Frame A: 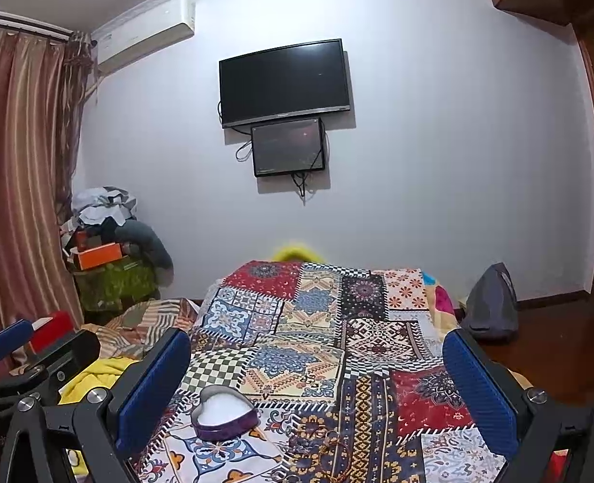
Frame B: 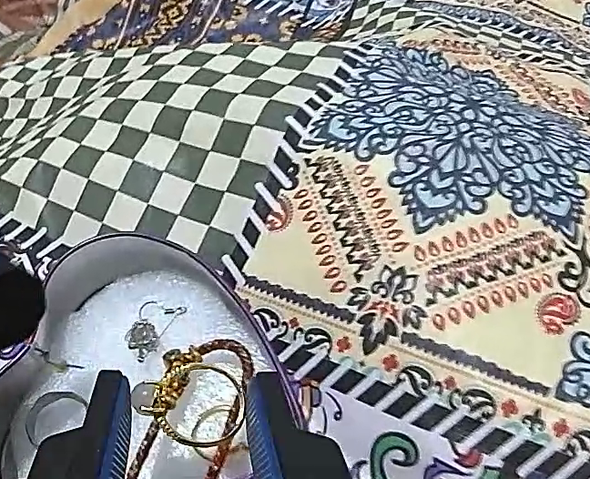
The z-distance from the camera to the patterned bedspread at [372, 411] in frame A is 0.39 metres.
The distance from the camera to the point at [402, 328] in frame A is 0.76 metres.
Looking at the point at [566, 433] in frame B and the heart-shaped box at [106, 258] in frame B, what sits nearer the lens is the point at [566, 433] in frame B.
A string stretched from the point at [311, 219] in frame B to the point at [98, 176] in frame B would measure 0.09 metres.
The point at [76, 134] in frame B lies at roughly 0.24 metres from the camera.
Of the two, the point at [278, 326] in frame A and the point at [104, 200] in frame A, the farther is the point at [104, 200] in frame A.
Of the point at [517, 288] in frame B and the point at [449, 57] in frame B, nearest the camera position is the point at [517, 288] in frame B.
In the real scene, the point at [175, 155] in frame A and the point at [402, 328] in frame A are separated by 1.67 metres, point to point.
